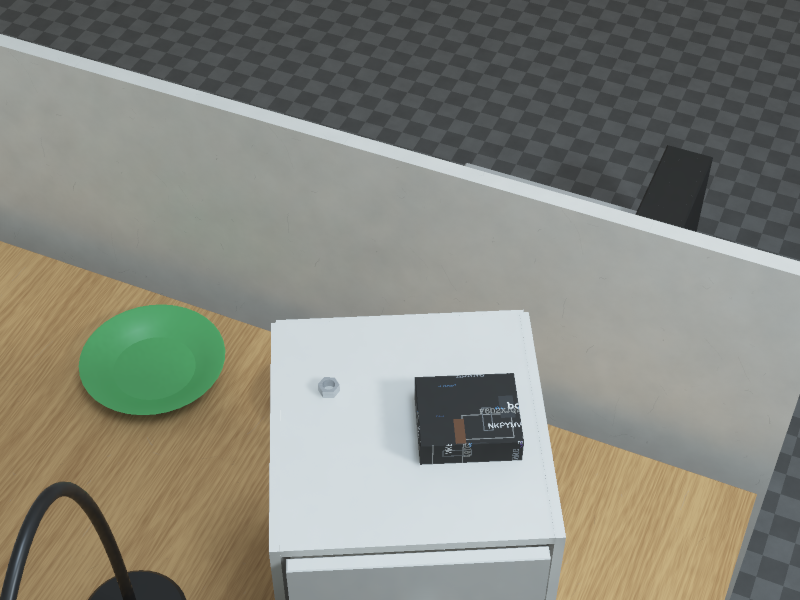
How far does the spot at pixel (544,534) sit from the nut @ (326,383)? 0.8 feet
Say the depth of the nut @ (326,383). 3.8 feet
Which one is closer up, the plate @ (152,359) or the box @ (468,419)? the box
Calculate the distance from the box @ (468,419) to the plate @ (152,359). 2.3 feet
